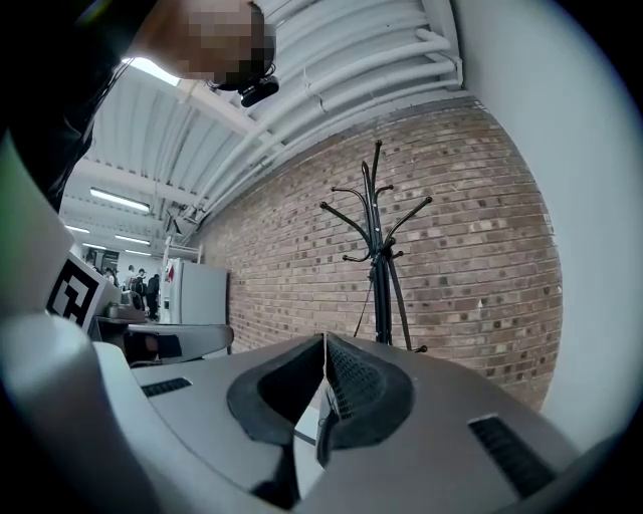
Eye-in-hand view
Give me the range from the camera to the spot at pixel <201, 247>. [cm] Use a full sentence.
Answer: In camera coordinates, the spot at pixel <201, 247> has a depth of 236.3cm.
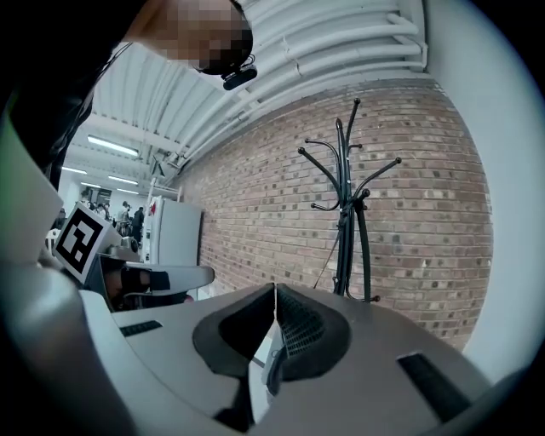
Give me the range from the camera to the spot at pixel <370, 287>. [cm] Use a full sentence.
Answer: In camera coordinates, the spot at pixel <370, 287> has a depth of 28.8cm.
